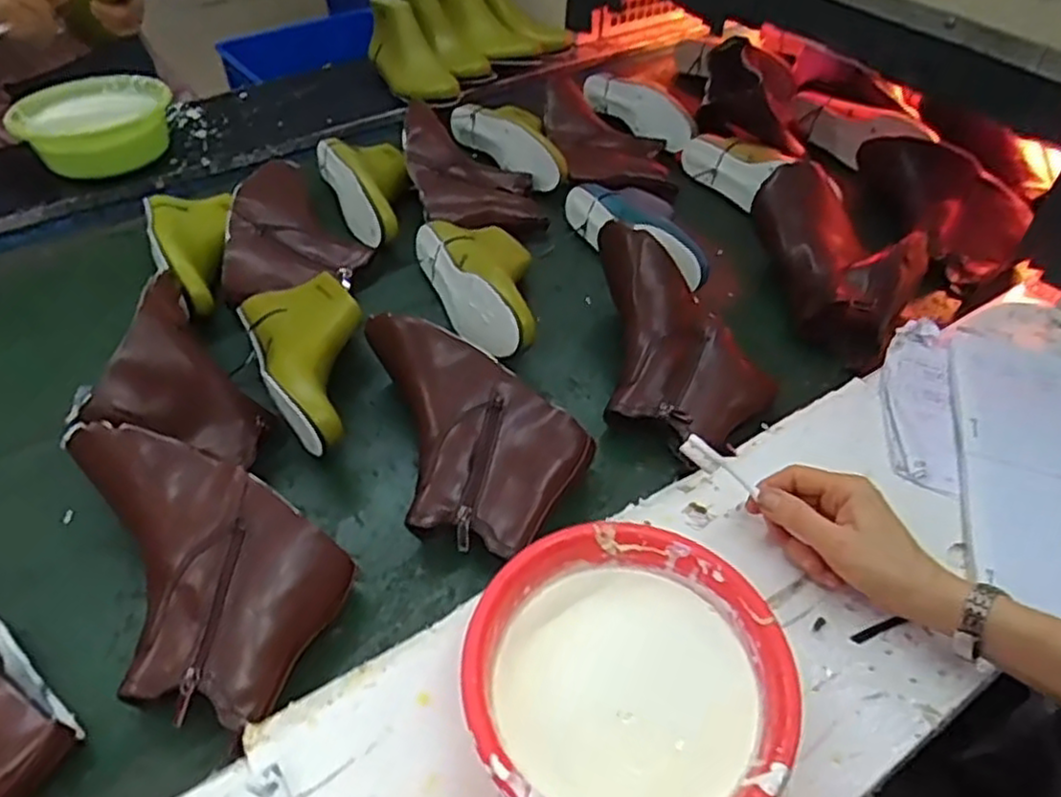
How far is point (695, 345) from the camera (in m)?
0.642
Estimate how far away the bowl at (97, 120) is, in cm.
96.6
